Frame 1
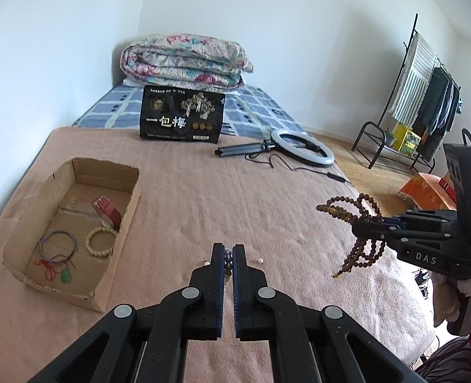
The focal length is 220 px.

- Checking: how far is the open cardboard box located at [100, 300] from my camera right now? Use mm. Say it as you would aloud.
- one hundred ninety-nine millimetres
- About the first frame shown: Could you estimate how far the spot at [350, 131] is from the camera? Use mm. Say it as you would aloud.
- two thousand ninety-two millimetres
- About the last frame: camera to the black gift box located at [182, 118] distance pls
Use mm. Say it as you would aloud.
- five hundred sixty-seven millimetres
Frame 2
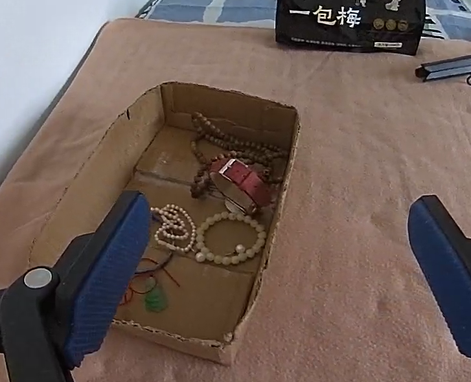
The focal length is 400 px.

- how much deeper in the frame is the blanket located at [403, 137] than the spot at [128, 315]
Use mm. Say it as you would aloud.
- one hundred thirty-four millimetres
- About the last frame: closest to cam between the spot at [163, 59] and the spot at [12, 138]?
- the spot at [12, 138]
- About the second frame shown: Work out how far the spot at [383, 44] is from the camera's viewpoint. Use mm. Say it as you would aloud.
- five hundred fifty-seven millimetres
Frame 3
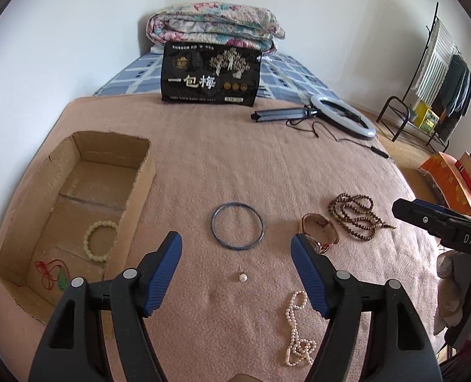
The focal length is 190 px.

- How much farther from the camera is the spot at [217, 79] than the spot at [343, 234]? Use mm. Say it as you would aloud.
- one hundred thirty-seven millimetres
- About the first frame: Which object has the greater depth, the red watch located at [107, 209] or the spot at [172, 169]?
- the spot at [172, 169]
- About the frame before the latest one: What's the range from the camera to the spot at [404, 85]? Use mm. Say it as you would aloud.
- five hundred fifteen millimetres
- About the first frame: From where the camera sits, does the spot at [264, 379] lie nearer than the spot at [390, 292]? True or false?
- true
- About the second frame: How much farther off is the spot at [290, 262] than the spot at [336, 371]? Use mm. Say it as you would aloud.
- sixty-seven millimetres
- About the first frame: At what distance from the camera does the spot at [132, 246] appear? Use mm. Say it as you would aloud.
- three hundred fourteen millimetres
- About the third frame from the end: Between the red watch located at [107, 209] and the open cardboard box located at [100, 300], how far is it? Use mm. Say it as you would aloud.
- one hundred thirty-nine millimetres
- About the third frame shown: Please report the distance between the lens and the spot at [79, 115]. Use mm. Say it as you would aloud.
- three hundred thirty-nine millimetres
